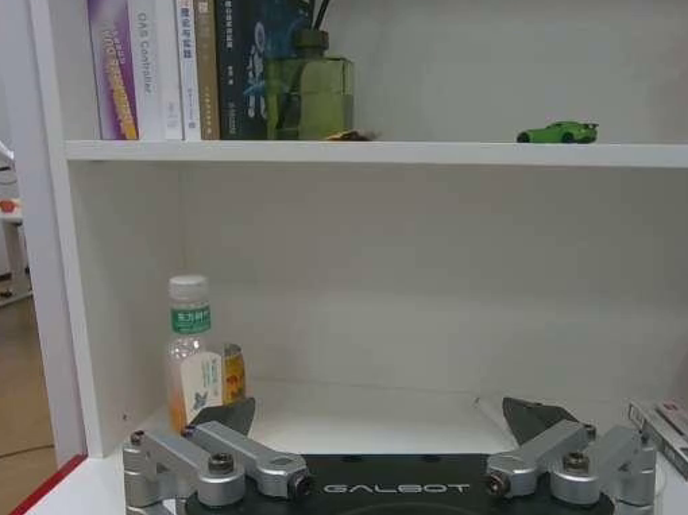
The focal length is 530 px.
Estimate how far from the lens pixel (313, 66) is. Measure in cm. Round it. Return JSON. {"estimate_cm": 57}
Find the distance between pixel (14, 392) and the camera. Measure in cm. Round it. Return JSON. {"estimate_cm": 243}
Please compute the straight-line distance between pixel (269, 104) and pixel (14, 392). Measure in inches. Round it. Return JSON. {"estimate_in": 97}
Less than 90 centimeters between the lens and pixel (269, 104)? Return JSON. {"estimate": true}
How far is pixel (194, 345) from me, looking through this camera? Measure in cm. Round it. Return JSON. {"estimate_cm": 56}
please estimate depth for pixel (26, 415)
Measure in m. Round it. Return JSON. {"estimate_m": 2.21}
